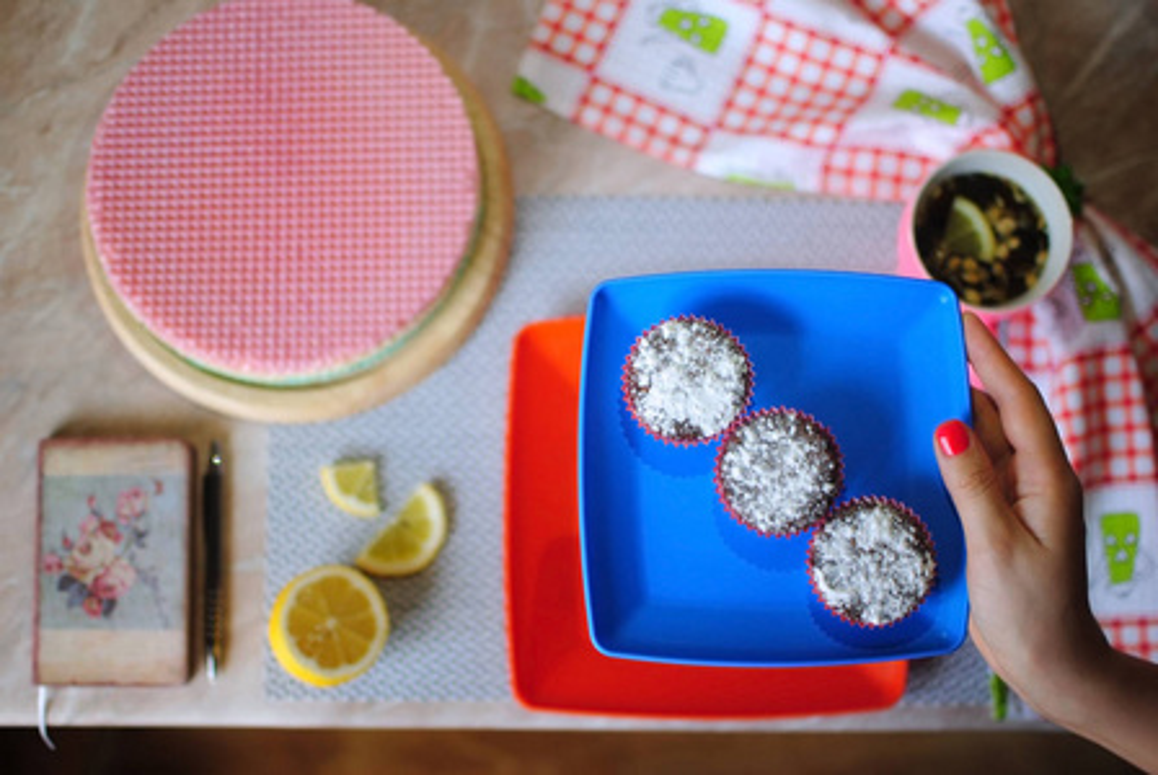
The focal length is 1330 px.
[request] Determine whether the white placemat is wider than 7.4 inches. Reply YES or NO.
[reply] YES
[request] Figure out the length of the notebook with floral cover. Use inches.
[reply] 5.5
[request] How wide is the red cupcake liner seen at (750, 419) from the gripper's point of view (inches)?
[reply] 2.7
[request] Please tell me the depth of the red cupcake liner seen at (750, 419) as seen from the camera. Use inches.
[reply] 27.1
